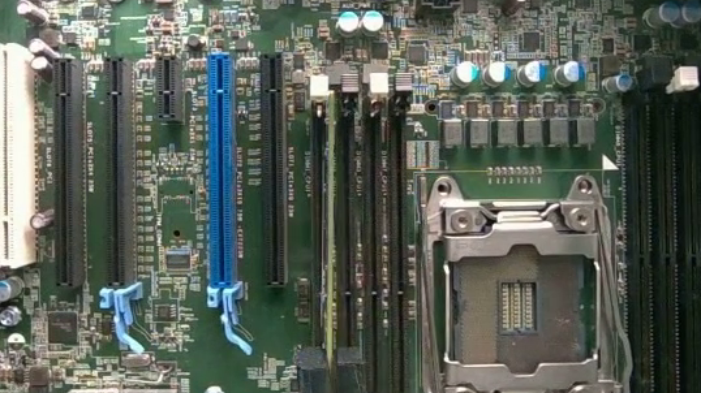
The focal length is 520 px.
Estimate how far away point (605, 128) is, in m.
0.204
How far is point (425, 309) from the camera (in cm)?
20.2
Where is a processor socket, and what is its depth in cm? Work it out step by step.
Position in the image: (519, 301)
Opposite edges: (422, 305), (616, 305)
Apparent size = 616 - 422 = 194 px
Physical size: about 7.7 cm
Distance = focal length * physical size / apparent size = 520 * 7.7 / 194 = 20.6 cm
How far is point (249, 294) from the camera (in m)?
0.205
